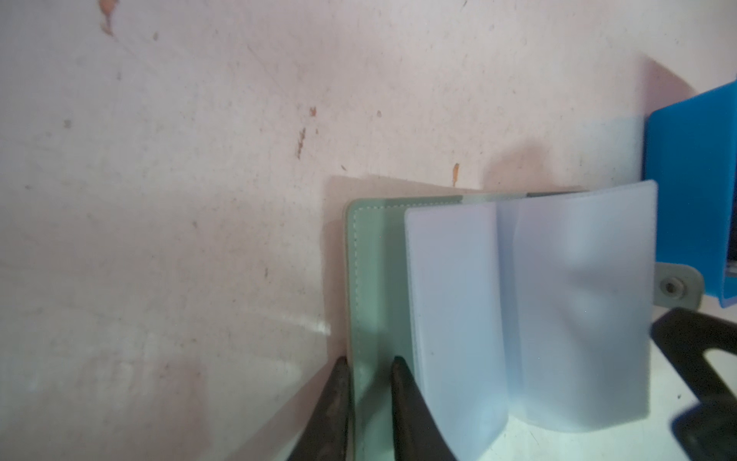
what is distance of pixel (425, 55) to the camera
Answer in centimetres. I'd say 10.7 centimetres.
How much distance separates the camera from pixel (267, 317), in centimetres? The depth is 8.6 centimetres.
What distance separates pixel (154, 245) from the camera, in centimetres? I'd estimate 7.3 centimetres.
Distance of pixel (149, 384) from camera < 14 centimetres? yes
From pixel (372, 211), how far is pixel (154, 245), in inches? It comes to 2.6 inches.
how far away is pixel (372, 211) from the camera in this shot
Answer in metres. The depth is 0.093 metres.
